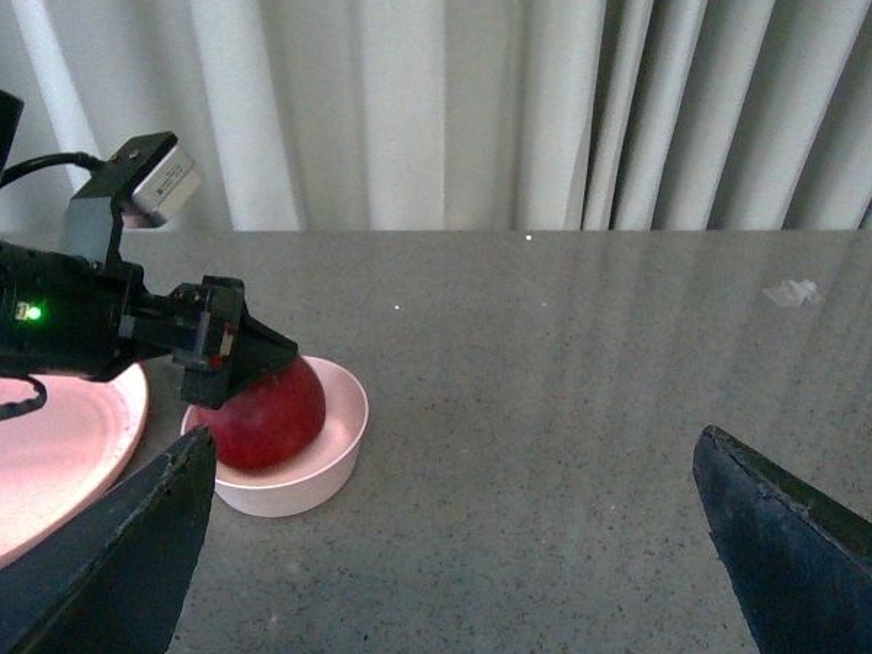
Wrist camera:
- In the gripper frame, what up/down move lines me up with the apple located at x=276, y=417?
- Down: 0.158 m.
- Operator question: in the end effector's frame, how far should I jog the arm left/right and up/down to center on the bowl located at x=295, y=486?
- Left: 0.074 m; down: 0.190 m.
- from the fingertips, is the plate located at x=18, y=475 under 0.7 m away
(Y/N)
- Y.
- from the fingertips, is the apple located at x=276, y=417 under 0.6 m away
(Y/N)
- Y.
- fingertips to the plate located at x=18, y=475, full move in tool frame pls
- Left: 0.267 m; down: 0.215 m; forward: 0.199 m.
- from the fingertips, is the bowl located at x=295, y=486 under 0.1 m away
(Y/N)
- N.
